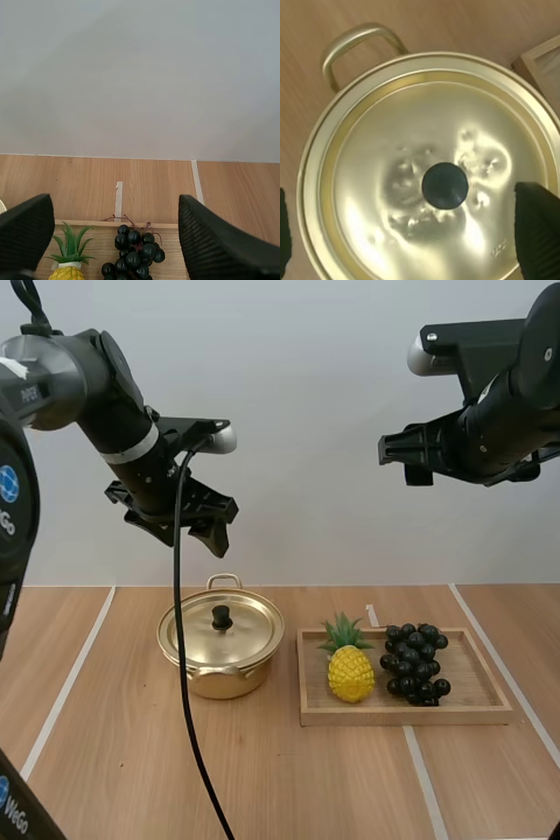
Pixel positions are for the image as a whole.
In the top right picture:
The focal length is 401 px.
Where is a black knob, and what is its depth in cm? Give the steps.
Position in the image: (445, 185)
Edges: (445, 162), (445, 209)
Size in the image = 209 - 162 = 47 px
True size ≈ 2.6 cm
Distance = focal length × true size / size in the image = 401 × 2.6 / 47 = 22.2 cm
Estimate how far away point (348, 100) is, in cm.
24.7
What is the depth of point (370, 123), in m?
0.25
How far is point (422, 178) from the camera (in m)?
0.24
